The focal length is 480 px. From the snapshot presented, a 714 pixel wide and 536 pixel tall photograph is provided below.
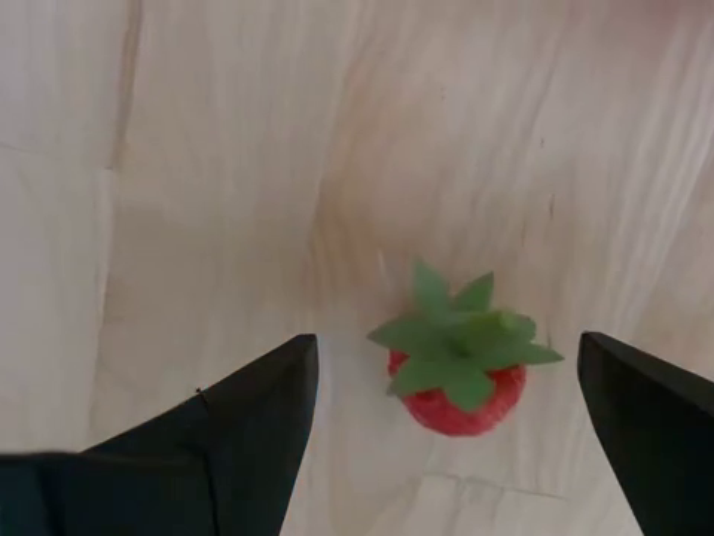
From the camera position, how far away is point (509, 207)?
0.398ft

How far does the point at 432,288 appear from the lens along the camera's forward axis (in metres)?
0.127

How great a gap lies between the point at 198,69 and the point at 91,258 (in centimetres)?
5.4

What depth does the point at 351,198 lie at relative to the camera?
12.1cm

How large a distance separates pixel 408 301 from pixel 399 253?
13mm

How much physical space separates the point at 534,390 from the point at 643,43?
0.311ft

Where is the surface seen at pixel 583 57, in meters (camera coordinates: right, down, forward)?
(0.055, -0.051, 0.112)

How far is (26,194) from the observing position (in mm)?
122

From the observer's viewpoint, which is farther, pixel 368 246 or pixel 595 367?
pixel 368 246

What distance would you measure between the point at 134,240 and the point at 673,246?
141 mm

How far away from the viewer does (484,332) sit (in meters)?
0.121

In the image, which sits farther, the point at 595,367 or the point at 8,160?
the point at 8,160

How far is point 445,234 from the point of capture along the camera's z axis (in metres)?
0.123

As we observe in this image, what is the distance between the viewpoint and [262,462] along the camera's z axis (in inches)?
3.00

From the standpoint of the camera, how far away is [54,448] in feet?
0.456

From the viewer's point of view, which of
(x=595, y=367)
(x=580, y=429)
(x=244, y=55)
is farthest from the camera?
(x=580, y=429)

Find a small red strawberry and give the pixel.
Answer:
(454, 378)

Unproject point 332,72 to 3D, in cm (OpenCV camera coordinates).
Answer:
(-0.6, -4.6, 11.4)
